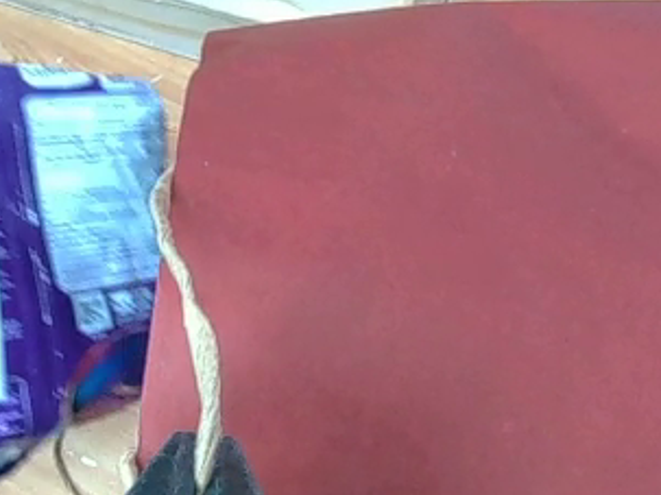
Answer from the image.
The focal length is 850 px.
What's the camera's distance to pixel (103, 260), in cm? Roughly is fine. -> Pixel (103, 260) sits about 27 centimeters away.
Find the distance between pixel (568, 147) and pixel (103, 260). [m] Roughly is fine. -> The distance is about 0.15 meters.
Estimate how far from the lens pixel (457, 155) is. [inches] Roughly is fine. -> Estimated at 10 inches.
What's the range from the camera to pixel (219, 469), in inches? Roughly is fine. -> Approximately 5 inches.
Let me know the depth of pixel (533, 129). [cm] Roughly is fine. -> Its depth is about 26 centimeters.
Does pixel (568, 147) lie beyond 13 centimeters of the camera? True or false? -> True.
